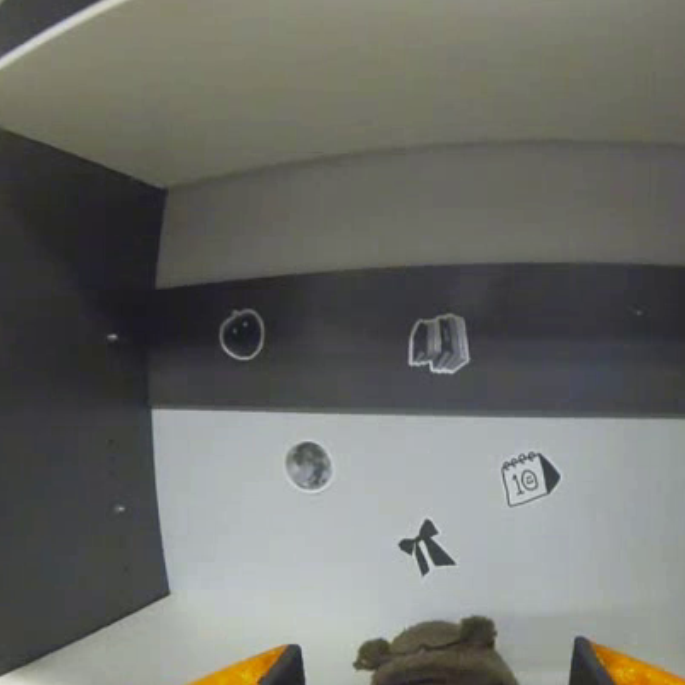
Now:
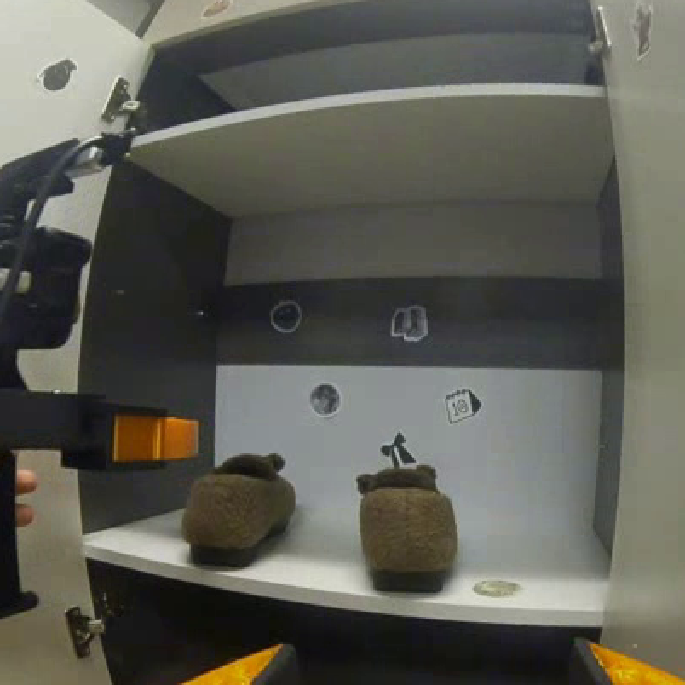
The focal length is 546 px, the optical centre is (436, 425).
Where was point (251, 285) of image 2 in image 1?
[192, 287]
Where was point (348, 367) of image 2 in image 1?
[344, 414]
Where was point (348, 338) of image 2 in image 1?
[342, 368]
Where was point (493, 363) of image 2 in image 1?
[575, 409]
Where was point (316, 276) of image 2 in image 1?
[286, 270]
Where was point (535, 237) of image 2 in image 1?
[640, 201]
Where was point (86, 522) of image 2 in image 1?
out of view
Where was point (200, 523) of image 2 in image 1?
out of view
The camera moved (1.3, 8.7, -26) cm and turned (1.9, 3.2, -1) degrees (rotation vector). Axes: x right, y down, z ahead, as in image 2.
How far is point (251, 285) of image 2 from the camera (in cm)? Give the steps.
In image 1: (192, 287)
Lens distortion: too large to triangulate
Depth by eye: about 68.0 cm
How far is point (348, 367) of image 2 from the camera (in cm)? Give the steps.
In image 1: (344, 414)
Lens distortion: too large to triangulate
Depth by eye: about 67.3 cm
